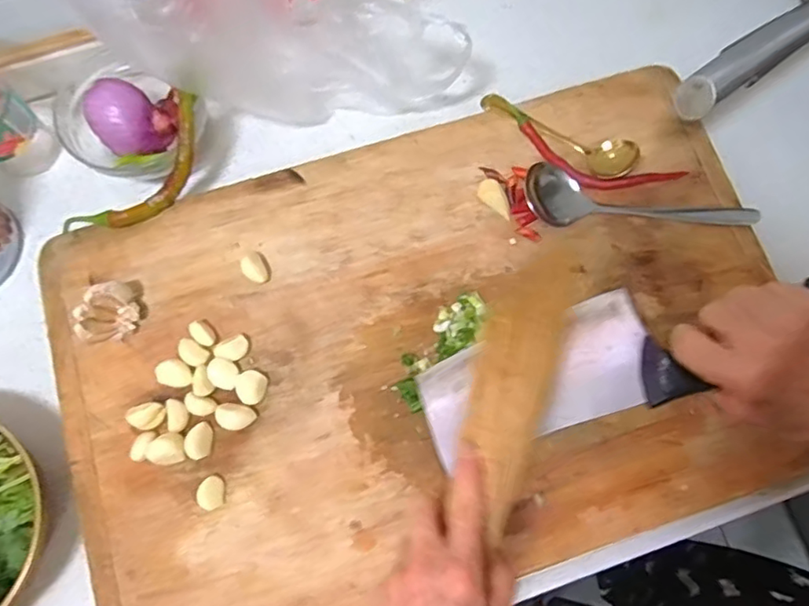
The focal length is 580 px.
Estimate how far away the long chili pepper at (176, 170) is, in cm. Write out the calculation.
Opposite edges: (183, 90), (64, 233)
Actual size ≈ 15.9 cm
Size in the image = √((183 - 64)² + (233 - 90)²) = 186 px
Depth = focal length × actual size / size in the image = 580 × 15.9 / 186 = 49.6 cm
